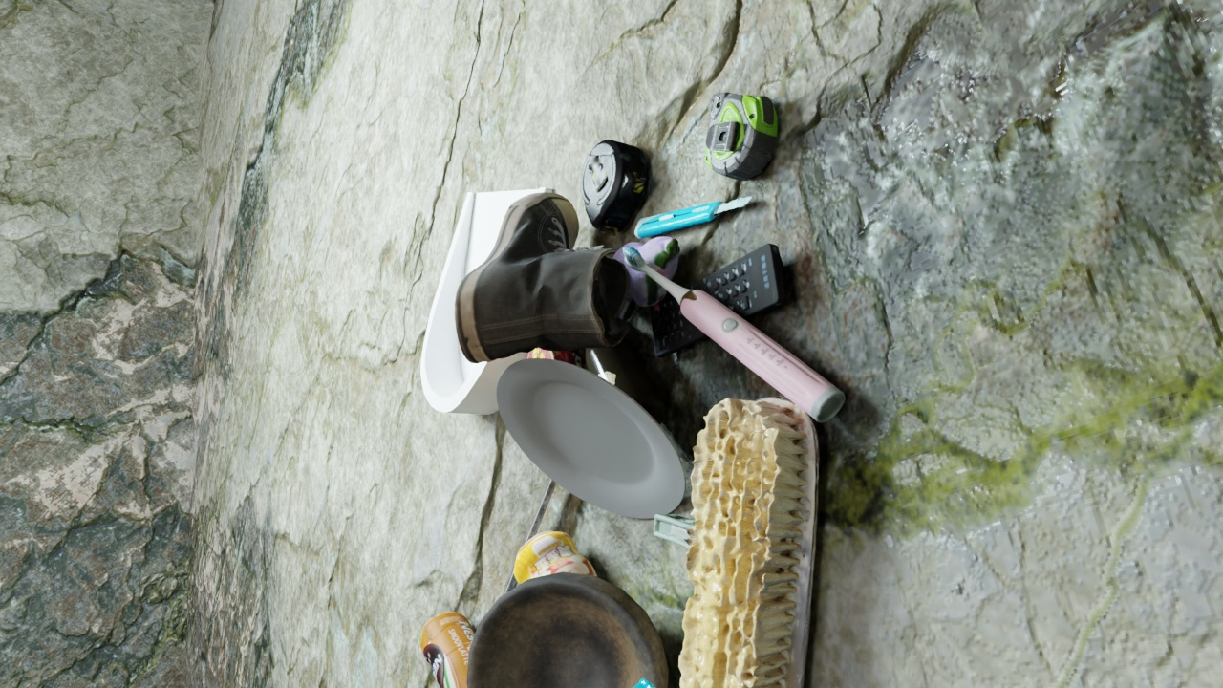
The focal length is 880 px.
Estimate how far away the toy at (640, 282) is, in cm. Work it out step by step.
Endpoints: (647, 239), (647, 307)
Actual size ≈ 5.9 cm
Size in pixels = 307 - 239 = 68 px
Distance = focal length * actual size / size in pixels = 880 * 5.9 / 68 = 76.4 cm
